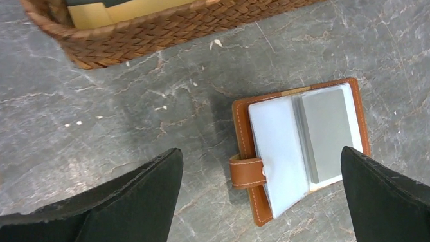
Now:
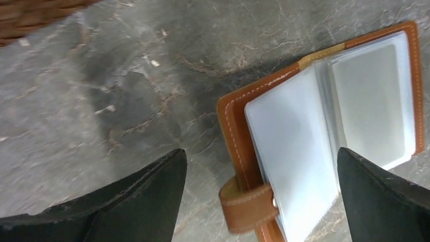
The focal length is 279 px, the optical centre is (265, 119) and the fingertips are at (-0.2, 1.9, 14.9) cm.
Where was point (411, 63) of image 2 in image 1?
[355, 103]
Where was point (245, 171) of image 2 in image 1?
[245, 149]
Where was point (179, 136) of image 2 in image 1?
[203, 132]
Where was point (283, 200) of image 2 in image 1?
[269, 172]
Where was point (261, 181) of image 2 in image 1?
[255, 156]
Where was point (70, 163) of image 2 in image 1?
[133, 140]
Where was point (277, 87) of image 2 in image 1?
[268, 101]
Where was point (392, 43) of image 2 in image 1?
[340, 88]
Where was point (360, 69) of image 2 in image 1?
[320, 102]
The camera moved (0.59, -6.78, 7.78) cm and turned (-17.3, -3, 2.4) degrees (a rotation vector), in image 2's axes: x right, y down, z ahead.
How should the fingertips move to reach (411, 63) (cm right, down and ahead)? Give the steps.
Match in image 1: (355, 103)
Lens distortion: small
With the camera's turn undone = (355, 103) rotated by (17.3, 3, -2.4) degrees = (376, 8)
Parallax in y = 8 - 63 = -55 px
Pixels from centre = 8 - 119 = -111 px
Depth = (focal length * move down - pixels from centre * move ahead) / parallax = (279 * (-6.78) - (-111) * 7.78) / (-55) = (-1891.62 - (-863.58)) / (-55) = -1028.04 / (-55) = 18.7 cm
Right of the camera = (x - centre x) * depth / focal length = (411 - 265) * 18.7 / 279 = 9.8 cm
Down from the camera = (y - centre y) * depth / focal length = (63 - 119) * 18.7 / 279 = -3.8 cm
Offset = (right, down, depth) - fingertips = (9.8, -3.8, 18.7) - (-0.2, 1.9, 14.9) = (10.0, -5.7, 3.8) cm
Is that point where the fingertips would close? no
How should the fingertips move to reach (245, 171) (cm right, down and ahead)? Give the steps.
Match in image 1: (245, 149)
Lens distortion: small
With the camera's turn undone = (245, 149) rotated by (17.3, 3, -2.4) degrees = (259, 64)
Parallax in y = 64 - 171 = -107 px
Pixels from centre = 64 - 119 = -55 px
Depth = (focal length * move down - pixels from centre * move ahead) / parallax = (279 * (-6.78) - (-55) * 7.78) / (-107) = (-1891.62 - (-427.9)) / (-107) = -1463.72 / (-107) = 13.7 cm
Right of the camera = (x - centre x) * depth / focal length = (245 - 265) * 13.7 / 279 = -1.0 cm
Down from the camera = (y - centre y) * depth / focal length = (171 - 119) * 13.7 / 279 = 2.6 cm
Offset = (right, down, depth) - fingertips = (-1.0, 2.6, 13.7) - (-0.2, 1.9, 14.9) = (-0.8, 0.7, -1.2) cm
Is that point where the fingertips would close? yes
